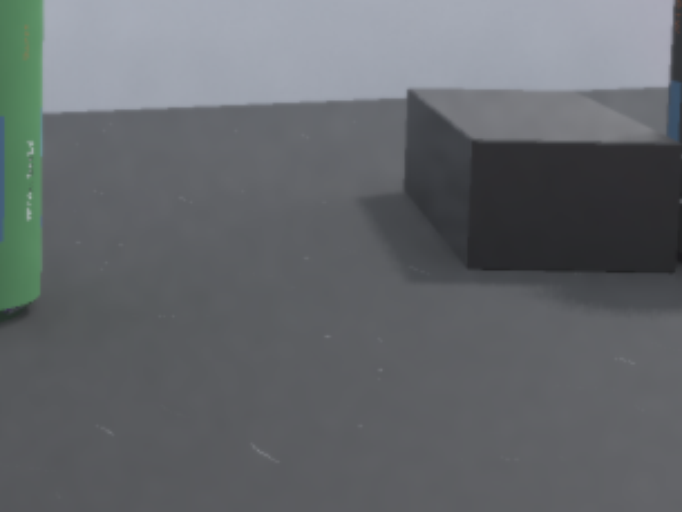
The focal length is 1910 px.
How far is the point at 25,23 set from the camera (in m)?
0.609

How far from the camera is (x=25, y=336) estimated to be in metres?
0.608

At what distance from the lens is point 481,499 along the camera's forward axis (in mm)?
463

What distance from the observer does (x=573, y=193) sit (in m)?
0.742

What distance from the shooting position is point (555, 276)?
739mm

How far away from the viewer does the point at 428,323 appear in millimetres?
650

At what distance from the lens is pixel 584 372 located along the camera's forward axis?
1.940ft
